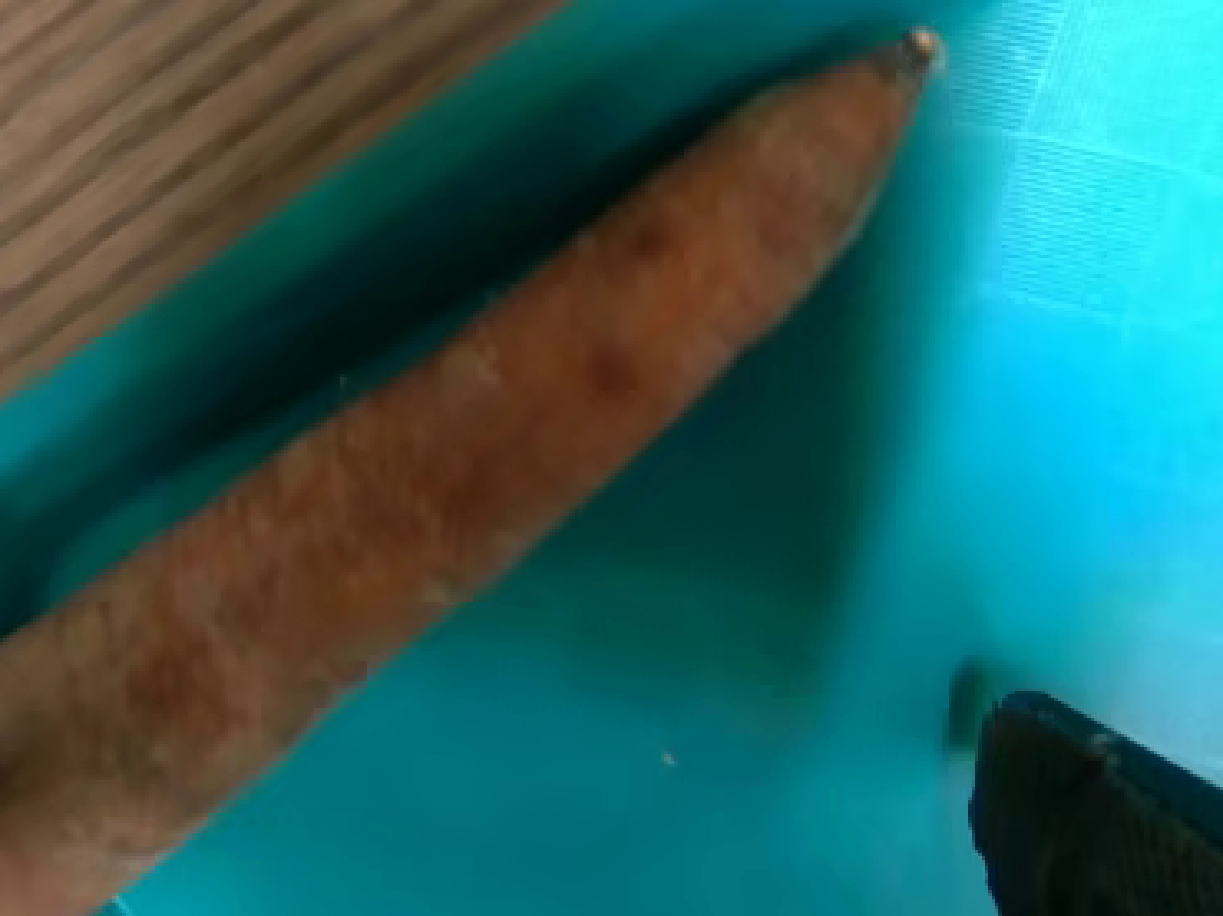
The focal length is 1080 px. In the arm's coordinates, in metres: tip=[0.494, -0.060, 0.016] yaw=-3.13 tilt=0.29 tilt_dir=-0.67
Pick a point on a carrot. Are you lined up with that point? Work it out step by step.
Carrot: at (137, 702)
Spot straight below the gripper: (502, 641)
Error right in the image: about -0.027 m
Error up in the image: about 0.004 m
Image right, in the arm's axes = (cos(yaw), sin(yaw)) = (cos(-3.13), sin(-3.13)) = (-1.000, -0.012)
Image up, in the arm's axes = (-sin(yaw), cos(yaw)) = (0.012, -1.000)
Move = error right * image right + error up * image up = -0.027 * (-1.000, -0.012) + 0.004 * (0.012, -1.000) = (0.027, -0.004) m
New position = tip + move = (0.494, -0.060) + (0.027, -0.004) = (0.521, -0.064) m
Length of the move = sqrt(0.027^2 + (-0.004)^2) = 0.027 m
Lined up (within 0.02 m)? 0.027 >= 0.02, so no
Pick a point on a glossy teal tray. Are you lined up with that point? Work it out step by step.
Glossy teal tray: at (1108, 454)
Spot straight below the gripper: (502, 641)
Error right in the image: about 0.053 m
Error up in the image: about 0.025 m
Image right, in the arm's axes = (cos(yaw), sin(yaw)) = (cos(-3.13), sin(-3.13)) = (-1.000, -0.012)
Image up, in the arm's axes = (-sin(yaw), cos(yaw)) = (0.012, -1.000)
Move = error right * image right + error up * image up = 0.053 * (-1.000, -0.012) + 0.025 * (0.012, -1.000) = (-0.053, -0.026) m
New position = tip + move = (0.494, -0.060) + (-0.053, -0.026) = (0.441, -0.086) m
Length of the move = sqrt((-0.053)^2 + (-0.026)^2) = 0.059 m
Lined up (within 0.02 m)? 0.059 >= 0.02, so no
